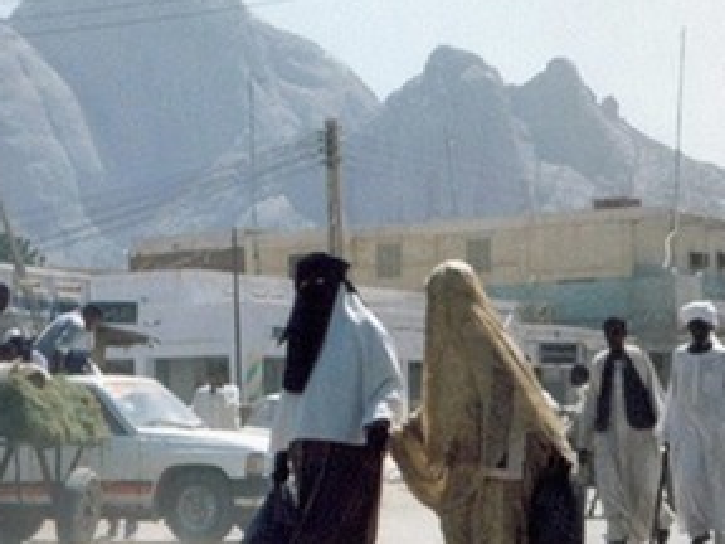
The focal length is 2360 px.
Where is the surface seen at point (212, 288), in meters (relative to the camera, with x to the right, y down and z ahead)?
(-3.98, 0.44, 62.72)

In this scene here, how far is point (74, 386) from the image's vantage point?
21655 millimetres

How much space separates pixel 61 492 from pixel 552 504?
11.5m

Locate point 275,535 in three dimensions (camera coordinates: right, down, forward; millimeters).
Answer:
(-379, 1149, 10312)

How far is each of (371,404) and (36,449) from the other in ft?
35.7

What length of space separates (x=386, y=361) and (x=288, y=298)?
53794 millimetres

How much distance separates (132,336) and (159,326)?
21847mm

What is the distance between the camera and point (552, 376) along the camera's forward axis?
71098 millimetres

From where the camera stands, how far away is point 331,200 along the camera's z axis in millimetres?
48591

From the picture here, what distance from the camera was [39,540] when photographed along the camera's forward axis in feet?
75.2

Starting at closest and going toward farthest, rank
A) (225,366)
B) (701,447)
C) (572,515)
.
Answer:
1. (572,515)
2. (701,447)
3. (225,366)

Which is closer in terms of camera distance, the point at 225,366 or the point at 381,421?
the point at 381,421

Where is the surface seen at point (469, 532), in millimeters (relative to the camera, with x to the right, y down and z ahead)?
(455, 1112, 10133)

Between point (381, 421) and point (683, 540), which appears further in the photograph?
point (683, 540)

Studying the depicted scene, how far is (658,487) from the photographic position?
717 inches

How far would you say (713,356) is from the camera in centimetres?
1755

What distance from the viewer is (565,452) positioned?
1014cm

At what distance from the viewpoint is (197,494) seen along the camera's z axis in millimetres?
22419

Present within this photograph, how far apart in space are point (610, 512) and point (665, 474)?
62 centimetres

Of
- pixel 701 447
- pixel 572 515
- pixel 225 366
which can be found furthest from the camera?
pixel 225 366

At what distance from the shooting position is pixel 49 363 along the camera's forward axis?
2386cm

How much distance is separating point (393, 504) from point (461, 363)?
26.5 m
